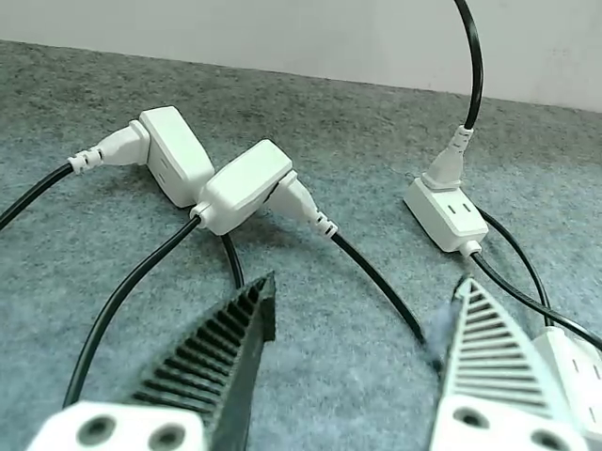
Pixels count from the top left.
Question: Identify the one closer to the camera: point <134, 60> or point <184, 425>.
Answer: point <184, 425>

Question: i need the depth for point <70, 365>
Use centimetres. Number only.
Answer: 15.8

Question: Work out how far point <116, 178> is from the camera's viewpoint. Use centimetres. Number only.
Answer: 22.8

